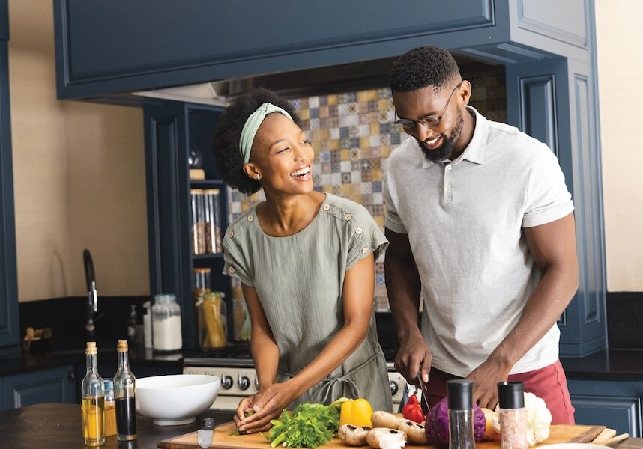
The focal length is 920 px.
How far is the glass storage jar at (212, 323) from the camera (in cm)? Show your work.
Endpoints: (210, 291), (215, 349)
Real size: about 25.4 cm
Apparent size = sqrt((215 - 210)^2 + (349 - 291)^2) = 58 px
Depth = focal length * real size / apparent size = 920 * 25.4 / 58 = 402.9 cm
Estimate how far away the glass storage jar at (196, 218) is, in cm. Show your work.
Endpoints: (196, 189), (199, 255)
Real size: about 30.6 cm
Apparent size = sqrt((199 - 196)^2 + (255 - 189)^2) = 66 px
Depth = focal length * real size / apparent size = 920 * 30.6 / 66 = 426.5 cm
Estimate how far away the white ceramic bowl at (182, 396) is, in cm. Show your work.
Endpoints: (134, 395), (217, 395)
Real size: about 20.2 cm
Apparent size = 217 - 134 = 83 px
Depth = focal length * real size / apparent size = 920 * 20.2 / 83 = 223.9 cm
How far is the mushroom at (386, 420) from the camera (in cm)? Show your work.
Endpoints: (371, 417), (401, 420)
Real size: about 6.2 cm
Apparent size = sqrt((401 - 371)^2 + (420 - 417)^2) = 30 px
Depth = focal length * real size / apparent size = 920 * 6.2 / 30 = 190.1 cm
